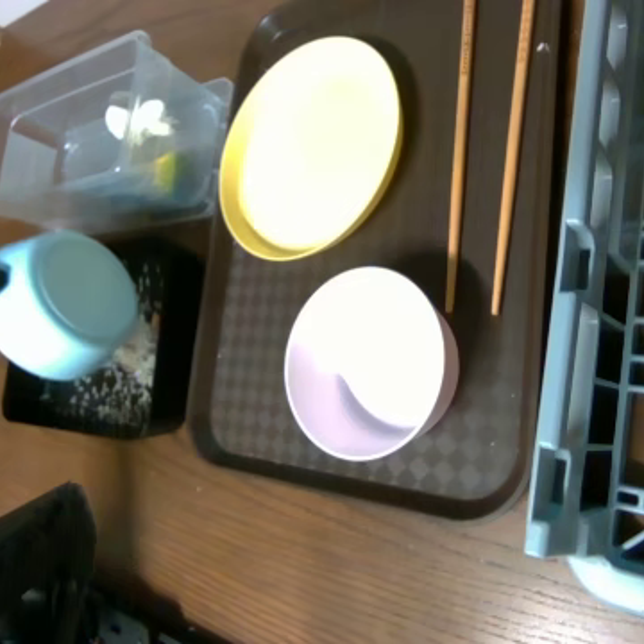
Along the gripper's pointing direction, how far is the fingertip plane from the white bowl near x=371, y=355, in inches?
11.0 inches forward.
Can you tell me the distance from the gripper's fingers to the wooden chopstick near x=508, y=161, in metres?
roughly 0.318 metres
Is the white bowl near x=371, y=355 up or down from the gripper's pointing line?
Down.
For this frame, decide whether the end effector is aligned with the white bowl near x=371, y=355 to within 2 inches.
No
